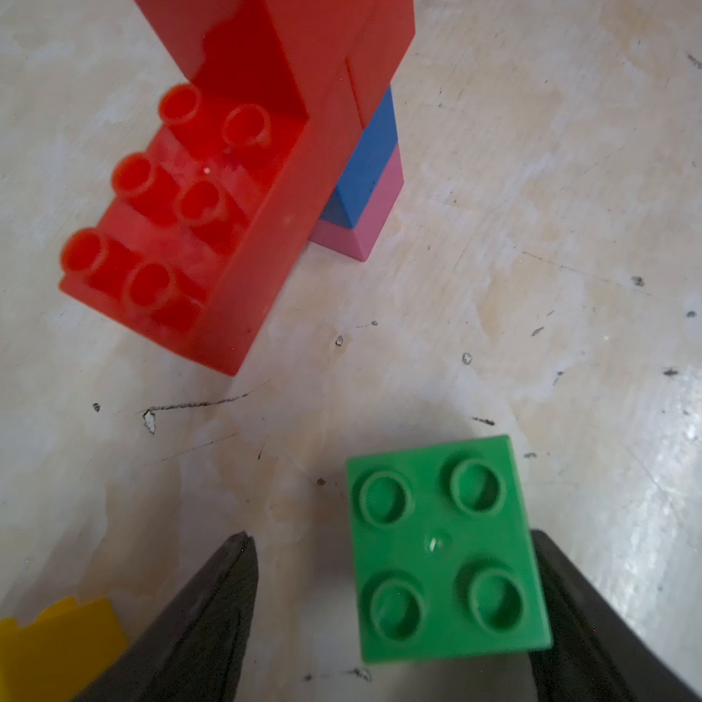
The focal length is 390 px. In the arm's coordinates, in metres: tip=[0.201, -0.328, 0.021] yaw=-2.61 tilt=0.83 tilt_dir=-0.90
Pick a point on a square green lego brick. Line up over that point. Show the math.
Square green lego brick: pixel (445, 552)
Spot straight below the gripper: (380, 558)
Offset right in the image ≈ 0.016 m
Offset up in the image ≈ 0.005 m
Image right, in the arm's axes = (cos(yaw), sin(yaw)) = (cos(-2.61), sin(-2.61)) = (-0.862, -0.507)
Image up, in the arm's axes = (-sin(yaw), cos(yaw)) = (0.507, -0.862)
Move = offset right × image right + offset up × image up = 0.016 × (-0.862, -0.507) + 0.005 × (0.507, -0.862) = (-0.011, -0.012) m
Goal = tip + move = (0.201, -0.328) + (-0.011, -0.012) = (0.190, -0.340) m
Distance to move = √((-0.011)² + (-0.012)²) = 0.016 m
Already lined up (within 0.02 m)? 0.016 < 0.02, so yes
